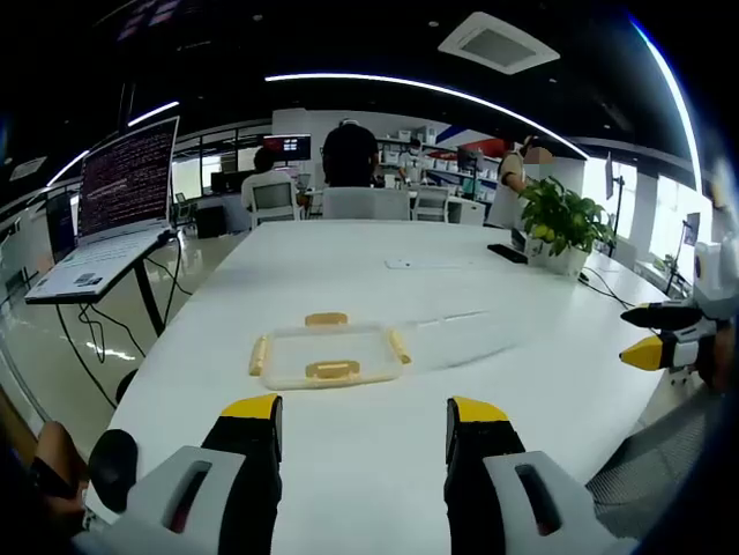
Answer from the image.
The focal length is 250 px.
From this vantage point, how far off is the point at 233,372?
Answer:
Approximately 26.1cm.
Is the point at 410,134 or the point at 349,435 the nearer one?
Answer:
The point at 349,435.
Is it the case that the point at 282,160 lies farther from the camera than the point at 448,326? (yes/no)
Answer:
Yes.
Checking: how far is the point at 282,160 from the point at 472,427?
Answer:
Approximately 371.8cm.
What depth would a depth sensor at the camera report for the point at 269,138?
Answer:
Approximately 284.0cm.
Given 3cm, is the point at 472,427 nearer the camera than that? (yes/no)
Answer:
No.
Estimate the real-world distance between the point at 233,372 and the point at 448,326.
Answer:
Approximately 32.6cm.
